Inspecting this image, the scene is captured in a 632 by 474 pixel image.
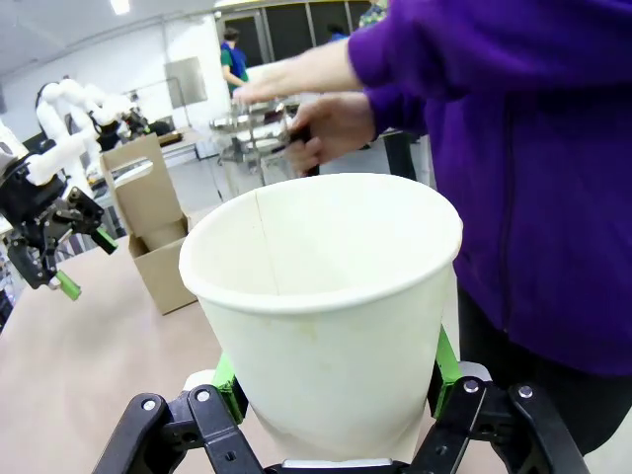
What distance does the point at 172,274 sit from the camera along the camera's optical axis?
1.448 ft

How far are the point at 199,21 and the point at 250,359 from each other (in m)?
5.797

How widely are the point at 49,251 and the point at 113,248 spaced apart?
0.104 m

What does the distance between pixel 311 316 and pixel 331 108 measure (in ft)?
1.110

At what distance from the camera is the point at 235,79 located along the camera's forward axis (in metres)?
3.679

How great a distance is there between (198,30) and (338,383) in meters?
5.775

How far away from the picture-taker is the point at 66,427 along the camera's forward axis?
0.288 meters

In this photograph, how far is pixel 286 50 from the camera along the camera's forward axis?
5151 mm

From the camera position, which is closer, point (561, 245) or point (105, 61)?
point (561, 245)

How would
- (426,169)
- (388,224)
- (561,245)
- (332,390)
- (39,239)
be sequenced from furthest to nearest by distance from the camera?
(426,169) > (39,239) > (561,245) > (388,224) > (332,390)

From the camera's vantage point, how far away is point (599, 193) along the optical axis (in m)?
0.177

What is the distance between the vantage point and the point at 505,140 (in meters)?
0.228

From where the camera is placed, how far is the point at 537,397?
8.1 cm

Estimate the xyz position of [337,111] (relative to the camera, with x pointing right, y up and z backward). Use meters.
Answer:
(0.023, 0.144, -0.371)

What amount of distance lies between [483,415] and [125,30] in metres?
5.884

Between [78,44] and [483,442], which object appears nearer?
[483,442]

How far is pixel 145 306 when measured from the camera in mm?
481

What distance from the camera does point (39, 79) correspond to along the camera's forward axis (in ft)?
12.529

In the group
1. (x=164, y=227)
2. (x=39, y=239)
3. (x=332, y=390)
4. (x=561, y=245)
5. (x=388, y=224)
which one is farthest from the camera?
(x=164, y=227)

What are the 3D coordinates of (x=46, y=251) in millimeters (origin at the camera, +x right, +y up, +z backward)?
(-307, -7, -330)

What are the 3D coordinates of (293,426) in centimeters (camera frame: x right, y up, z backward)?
(-0.7, -5.4, -9.8)

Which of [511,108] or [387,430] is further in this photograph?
[511,108]

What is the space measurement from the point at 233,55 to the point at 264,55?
5.575ft
